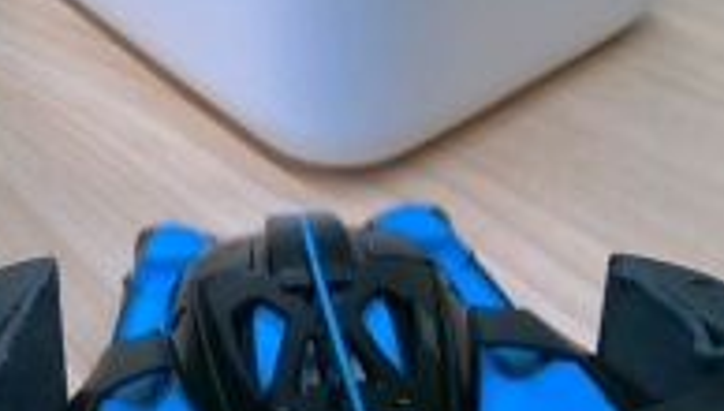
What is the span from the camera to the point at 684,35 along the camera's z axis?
11.69 inches

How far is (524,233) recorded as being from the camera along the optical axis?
22.5cm

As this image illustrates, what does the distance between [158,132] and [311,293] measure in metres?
0.17

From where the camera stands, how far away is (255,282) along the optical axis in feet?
0.34

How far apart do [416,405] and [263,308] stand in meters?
0.02

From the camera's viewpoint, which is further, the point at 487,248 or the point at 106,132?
the point at 106,132

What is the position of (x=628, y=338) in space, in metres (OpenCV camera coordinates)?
(0.030, 0.015, 0.096)

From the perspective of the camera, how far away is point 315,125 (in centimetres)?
22.0

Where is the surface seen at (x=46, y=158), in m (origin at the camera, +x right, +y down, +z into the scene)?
(-0.097, -0.015, 0.242)

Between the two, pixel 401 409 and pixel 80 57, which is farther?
pixel 80 57

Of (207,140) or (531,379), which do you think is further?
(207,140)

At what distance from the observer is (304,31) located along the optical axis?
0.661 ft

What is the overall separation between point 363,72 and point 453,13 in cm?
2.6

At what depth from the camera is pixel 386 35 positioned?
20.2 cm

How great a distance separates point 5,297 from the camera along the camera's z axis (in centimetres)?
8.3

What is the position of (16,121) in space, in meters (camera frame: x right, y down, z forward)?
(-0.113, -0.028, 0.256)

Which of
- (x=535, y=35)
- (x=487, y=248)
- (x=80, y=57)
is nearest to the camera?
(x=487, y=248)

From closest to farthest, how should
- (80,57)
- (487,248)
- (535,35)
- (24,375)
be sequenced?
(24,375) → (487,248) → (535,35) → (80,57)

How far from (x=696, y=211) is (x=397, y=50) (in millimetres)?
95

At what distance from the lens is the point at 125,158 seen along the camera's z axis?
0.796ft

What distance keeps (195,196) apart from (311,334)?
14.4 centimetres

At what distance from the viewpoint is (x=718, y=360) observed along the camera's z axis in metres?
0.08

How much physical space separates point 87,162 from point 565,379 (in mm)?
188
